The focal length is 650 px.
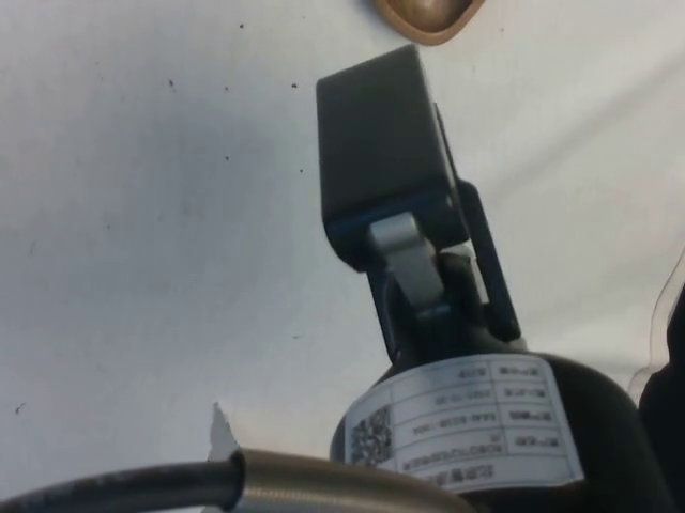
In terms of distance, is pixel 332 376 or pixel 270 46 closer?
pixel 270 46

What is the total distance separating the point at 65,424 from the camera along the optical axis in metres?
0.553

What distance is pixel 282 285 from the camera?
48.8 cm

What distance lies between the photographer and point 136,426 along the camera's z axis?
0.573 m

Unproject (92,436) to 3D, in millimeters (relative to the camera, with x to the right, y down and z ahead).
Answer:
(-219, 147, 571)

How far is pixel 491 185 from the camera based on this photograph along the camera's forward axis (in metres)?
0.459

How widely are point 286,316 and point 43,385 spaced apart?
0.648ft

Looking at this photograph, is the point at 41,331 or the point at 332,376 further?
the point at 332,376

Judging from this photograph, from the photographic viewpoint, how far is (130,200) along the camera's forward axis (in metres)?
0.411

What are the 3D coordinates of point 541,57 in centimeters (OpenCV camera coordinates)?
(11.8, -12.7, 39.5)

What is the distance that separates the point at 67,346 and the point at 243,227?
17.0cm

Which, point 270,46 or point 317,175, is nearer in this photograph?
point 270,46

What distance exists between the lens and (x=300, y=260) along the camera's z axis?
47.4cm

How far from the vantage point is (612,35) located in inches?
15.51

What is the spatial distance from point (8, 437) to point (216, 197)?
304 millimetres

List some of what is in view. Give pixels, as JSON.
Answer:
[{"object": "cup", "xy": [428, 14]}]

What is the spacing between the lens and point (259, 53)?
36.1cm

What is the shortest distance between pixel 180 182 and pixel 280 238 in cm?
8.2
